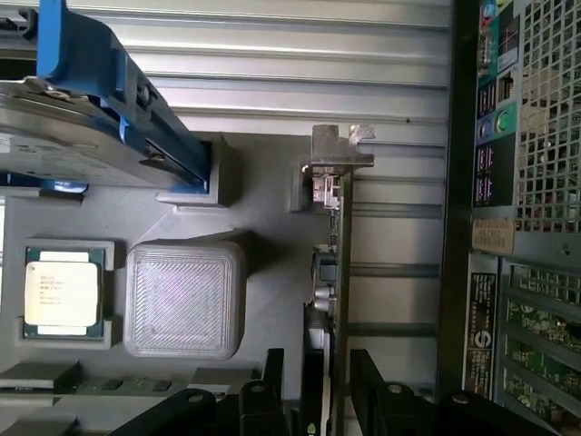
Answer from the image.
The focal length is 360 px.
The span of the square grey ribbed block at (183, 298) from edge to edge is 2.9 centimeters.
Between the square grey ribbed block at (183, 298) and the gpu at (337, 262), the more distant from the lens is the gpu.
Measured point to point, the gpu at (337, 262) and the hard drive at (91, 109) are 10.7 centimeters apart.
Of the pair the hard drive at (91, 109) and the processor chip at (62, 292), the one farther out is the processor chip.
